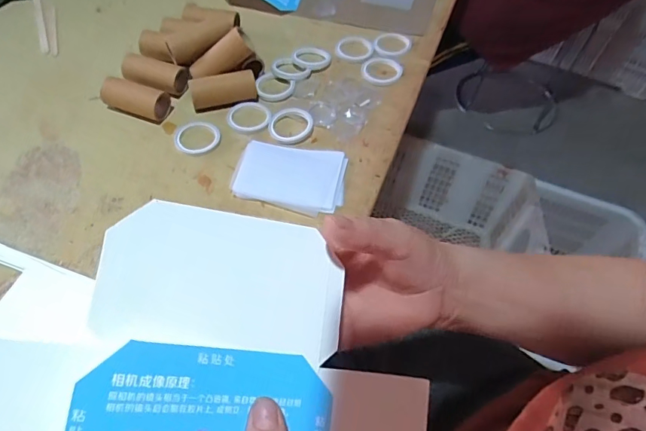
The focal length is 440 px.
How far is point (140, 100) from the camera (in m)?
0.470
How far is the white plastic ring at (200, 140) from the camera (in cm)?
46.8
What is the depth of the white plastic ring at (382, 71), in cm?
51.6
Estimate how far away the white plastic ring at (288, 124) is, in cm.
47.1
